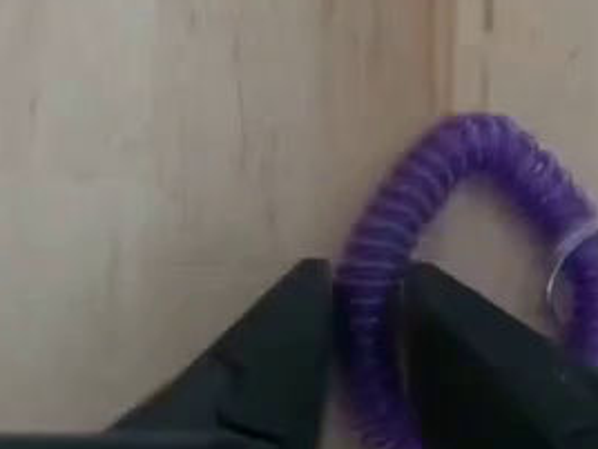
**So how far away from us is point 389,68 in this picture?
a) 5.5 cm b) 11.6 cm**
b) 11.6 cm

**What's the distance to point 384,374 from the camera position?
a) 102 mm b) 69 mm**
a) 102 mm

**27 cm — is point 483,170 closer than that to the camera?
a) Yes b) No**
a) Yes

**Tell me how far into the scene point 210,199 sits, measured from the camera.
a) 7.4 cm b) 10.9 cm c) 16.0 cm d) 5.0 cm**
b) 10.9 cm

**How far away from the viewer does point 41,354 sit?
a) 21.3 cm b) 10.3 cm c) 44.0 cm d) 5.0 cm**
b) 10.3 cm

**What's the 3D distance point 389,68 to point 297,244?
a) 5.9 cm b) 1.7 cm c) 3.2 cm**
c) 3.2 cm

